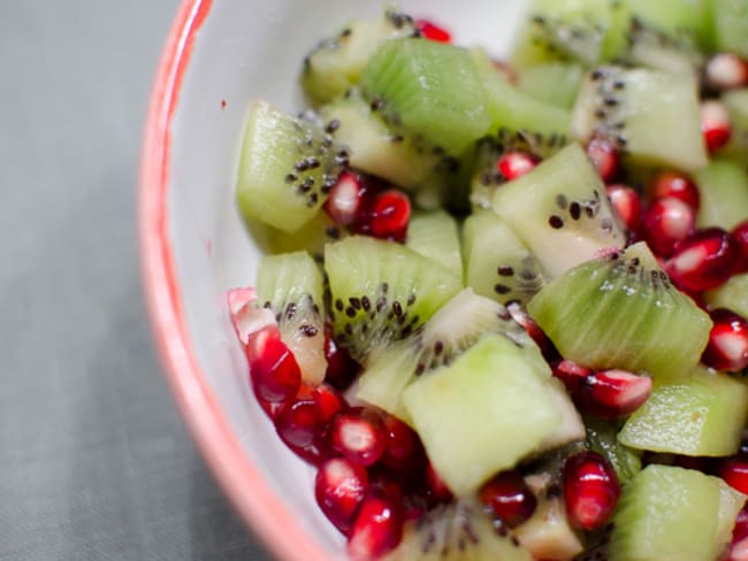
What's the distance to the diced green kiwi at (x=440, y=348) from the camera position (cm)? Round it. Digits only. 15
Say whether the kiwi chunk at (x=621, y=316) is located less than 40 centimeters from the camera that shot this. Yep.
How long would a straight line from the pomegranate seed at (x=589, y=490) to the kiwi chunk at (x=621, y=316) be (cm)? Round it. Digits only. 2
